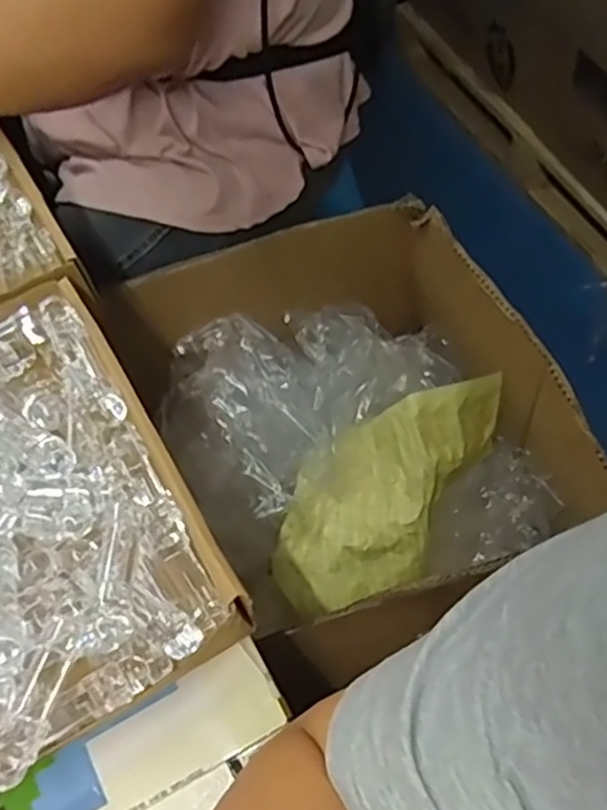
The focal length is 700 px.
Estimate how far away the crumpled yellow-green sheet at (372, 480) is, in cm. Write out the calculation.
Edge pixels: (499, 375), (299, 613)
Physical size: about 28.9 cm
Apparent size = sqrt((499 - 299)^2 + (613 - 375)^2) = 311 px
Depth = focal length * physical size / apparent size = 700 * 28.9 / 311 = 65.0 cm
